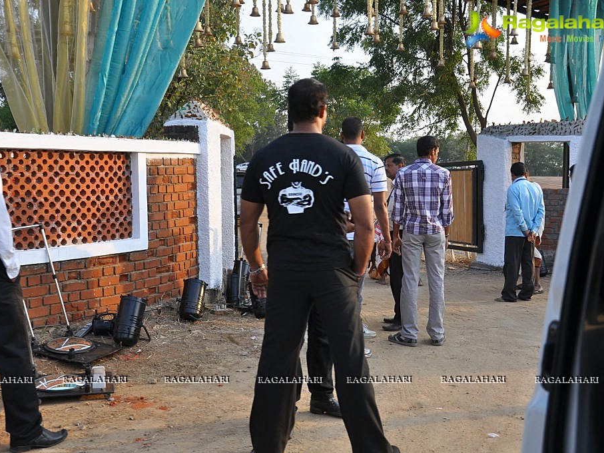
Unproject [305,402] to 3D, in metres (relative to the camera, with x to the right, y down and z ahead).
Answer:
(0.02, 1.29, 4.74)

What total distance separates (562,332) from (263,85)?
34179 mm

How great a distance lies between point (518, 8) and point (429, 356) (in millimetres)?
10416

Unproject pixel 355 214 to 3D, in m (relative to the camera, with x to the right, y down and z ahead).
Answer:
(0.28, -0.06, 3.38)

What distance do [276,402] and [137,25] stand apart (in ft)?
17.5

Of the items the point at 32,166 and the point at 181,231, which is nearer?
the point at 32,166

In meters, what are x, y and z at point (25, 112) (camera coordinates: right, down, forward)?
(-2.83, -1.17, 6.52)

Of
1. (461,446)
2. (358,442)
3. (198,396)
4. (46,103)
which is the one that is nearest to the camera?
(358,442)

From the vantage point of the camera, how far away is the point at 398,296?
7.10 m

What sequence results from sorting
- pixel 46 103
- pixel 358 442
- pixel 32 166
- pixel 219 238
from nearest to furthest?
pixel 358 442 < pixel 32 166 < pixel 46 103 < pixel 219 238

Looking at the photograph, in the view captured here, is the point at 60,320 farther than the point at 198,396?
Yes

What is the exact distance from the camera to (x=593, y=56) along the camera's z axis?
38.7ft

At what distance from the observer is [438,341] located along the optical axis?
6285mm

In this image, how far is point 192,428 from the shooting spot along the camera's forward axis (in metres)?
4.19

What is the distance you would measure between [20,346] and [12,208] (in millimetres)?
2233

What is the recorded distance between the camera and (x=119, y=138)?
259 inches

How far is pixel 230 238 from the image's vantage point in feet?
28.1

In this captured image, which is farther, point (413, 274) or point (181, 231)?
point (181, 231)

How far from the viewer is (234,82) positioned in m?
13.6

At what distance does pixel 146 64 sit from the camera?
24.3 ft

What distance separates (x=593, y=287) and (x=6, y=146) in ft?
16.6

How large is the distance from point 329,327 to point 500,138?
8.45 metres

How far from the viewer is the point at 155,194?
696cm
